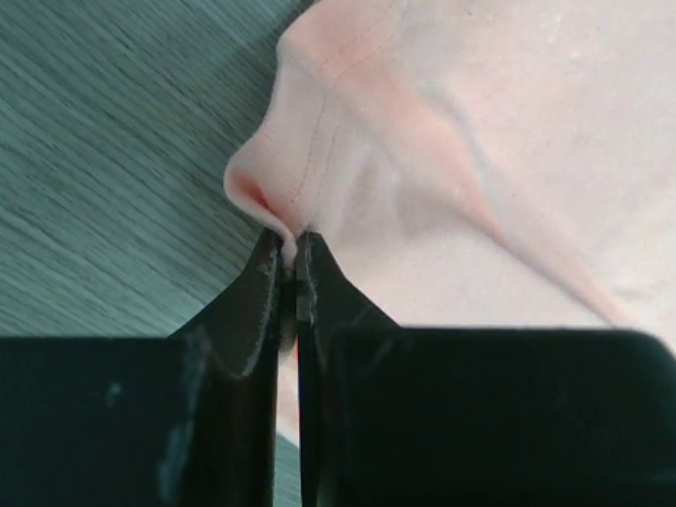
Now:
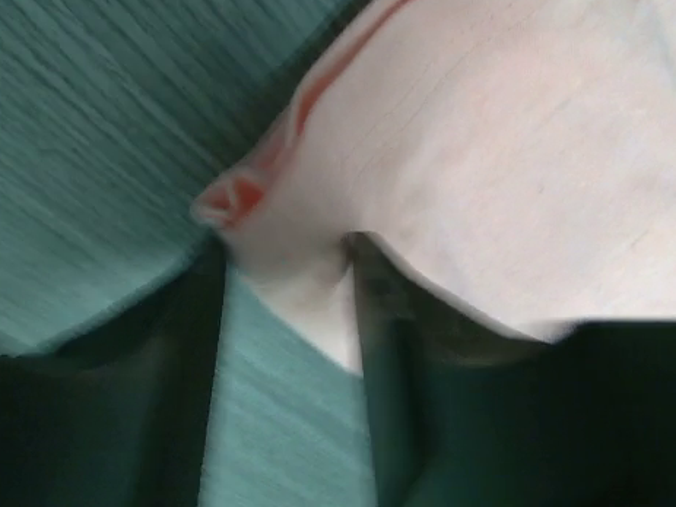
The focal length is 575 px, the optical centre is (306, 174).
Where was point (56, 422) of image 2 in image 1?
on the gripper
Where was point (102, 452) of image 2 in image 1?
on the gripper
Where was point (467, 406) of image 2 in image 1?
on the gripper
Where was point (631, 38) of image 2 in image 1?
out of view
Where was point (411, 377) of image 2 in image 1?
on the gripper
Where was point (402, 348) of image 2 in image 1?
on the gripper
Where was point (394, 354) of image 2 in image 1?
on the gripper
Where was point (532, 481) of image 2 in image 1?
on the gripper
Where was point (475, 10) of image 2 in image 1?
out of view
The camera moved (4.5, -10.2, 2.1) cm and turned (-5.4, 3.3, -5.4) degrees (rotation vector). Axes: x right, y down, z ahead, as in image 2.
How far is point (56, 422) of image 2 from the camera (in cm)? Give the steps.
In image 1: it moves with the camera, so can't triangulate
Depth ≈ 4.7 cm
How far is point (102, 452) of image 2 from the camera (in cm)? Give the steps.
In image 1: it moves with the camera, so can't triangulate
Depth ≈ 5.5 cm
